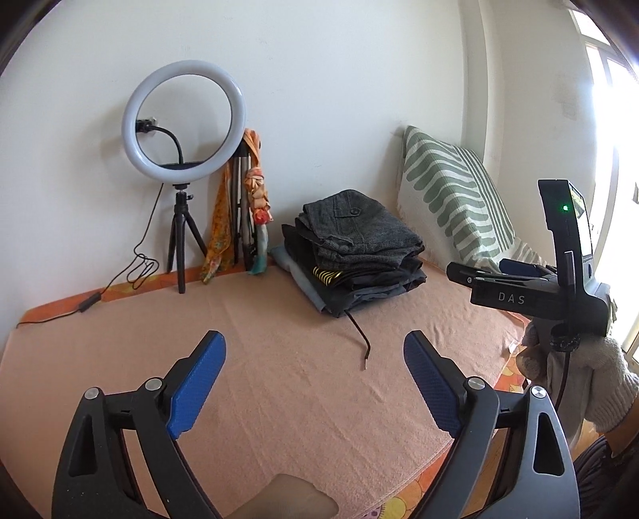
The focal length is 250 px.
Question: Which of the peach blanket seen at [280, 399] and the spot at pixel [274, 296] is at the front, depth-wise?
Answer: The peach blanket seen at [280, 399].

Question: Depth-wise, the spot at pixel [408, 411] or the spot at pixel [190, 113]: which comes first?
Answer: The spot at pixel [408, 411].

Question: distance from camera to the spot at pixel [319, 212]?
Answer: 57.0 cm.

